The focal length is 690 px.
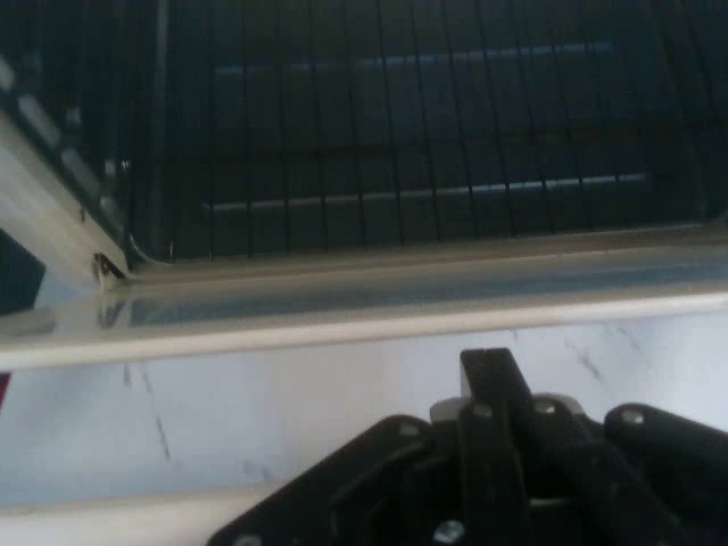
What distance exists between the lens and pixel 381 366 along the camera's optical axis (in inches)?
17.24

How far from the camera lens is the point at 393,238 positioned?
1.501 ft

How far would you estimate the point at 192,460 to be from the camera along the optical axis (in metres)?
0.415

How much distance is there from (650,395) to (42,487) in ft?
1.221

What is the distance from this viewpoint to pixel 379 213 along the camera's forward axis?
1.521 feet

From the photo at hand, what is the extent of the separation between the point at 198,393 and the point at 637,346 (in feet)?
0.923

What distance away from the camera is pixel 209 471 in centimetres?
41.2

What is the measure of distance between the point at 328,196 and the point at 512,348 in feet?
0.521

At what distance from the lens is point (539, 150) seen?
0.475 m

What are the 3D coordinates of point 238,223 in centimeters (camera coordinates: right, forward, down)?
(-8.4, 45.8, -3.2)

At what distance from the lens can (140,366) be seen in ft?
1.422

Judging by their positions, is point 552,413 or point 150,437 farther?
point 150,437

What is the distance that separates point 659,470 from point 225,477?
324mm

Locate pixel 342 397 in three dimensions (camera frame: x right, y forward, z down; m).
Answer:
(-0.014, 0.430, 0.079)

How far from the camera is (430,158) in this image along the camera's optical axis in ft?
1.564

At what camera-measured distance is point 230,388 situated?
430 mm

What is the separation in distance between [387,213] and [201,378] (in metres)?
0.161

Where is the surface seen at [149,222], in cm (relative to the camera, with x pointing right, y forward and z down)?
(-13.5, 43.2, -3.1)

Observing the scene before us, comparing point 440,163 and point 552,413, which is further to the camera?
point 440,163

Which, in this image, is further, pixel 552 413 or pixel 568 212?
pixel 568 212

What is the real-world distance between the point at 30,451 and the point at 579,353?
0.343 metres
